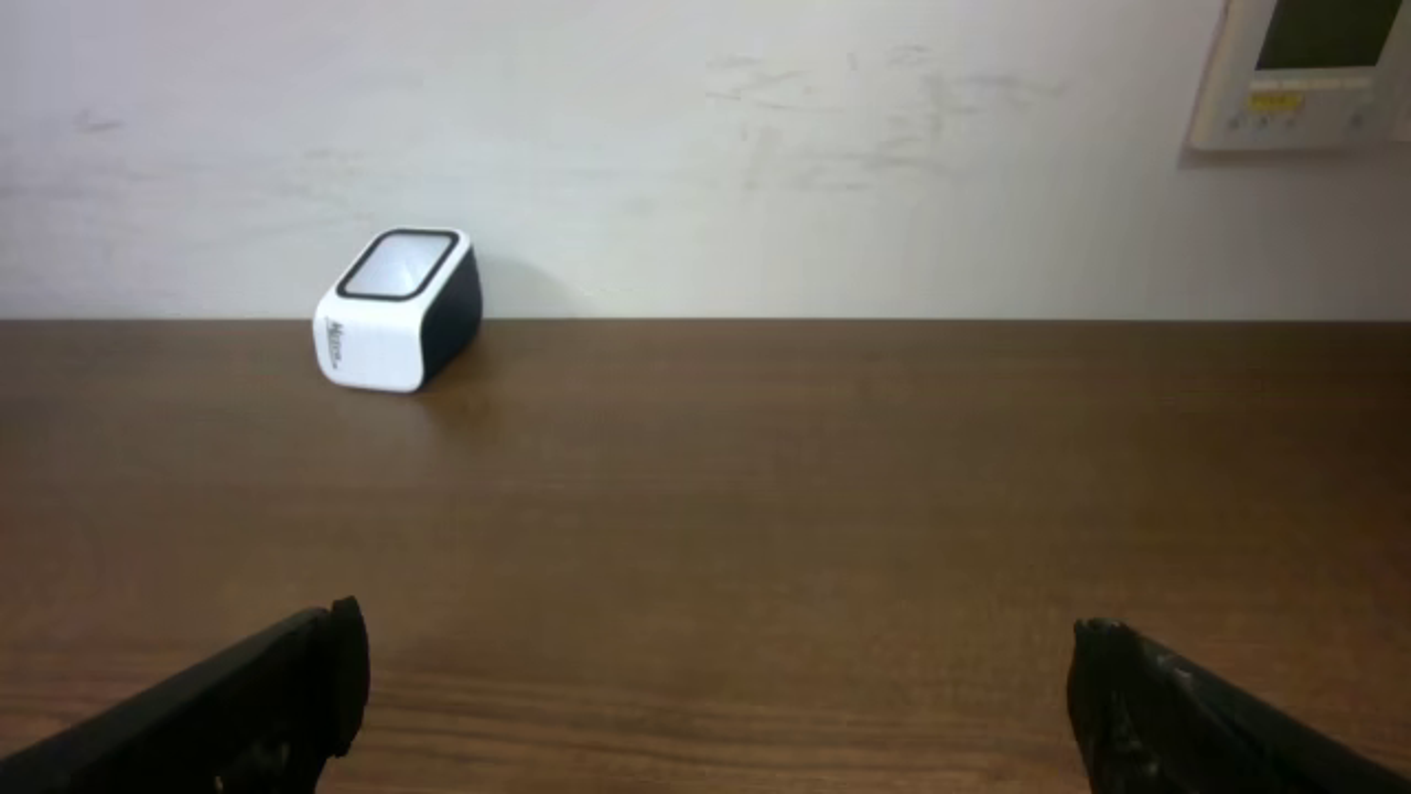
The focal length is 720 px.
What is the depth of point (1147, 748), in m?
0.079
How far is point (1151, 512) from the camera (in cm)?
38.7
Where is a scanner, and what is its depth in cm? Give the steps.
Pixel: (397, 309)
Edges: (316, 309), (481, 309)
Size in the image = 481 − 316 = 165 px
Actual size ≈ 12.7 cm
Depth = focal length × actual size ÷ size in the image = 720 × 12.7 ÷ 165 = 55.4 cm
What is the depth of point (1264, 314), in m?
0.623
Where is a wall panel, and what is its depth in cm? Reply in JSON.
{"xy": [1312, 69], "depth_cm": 54.0}
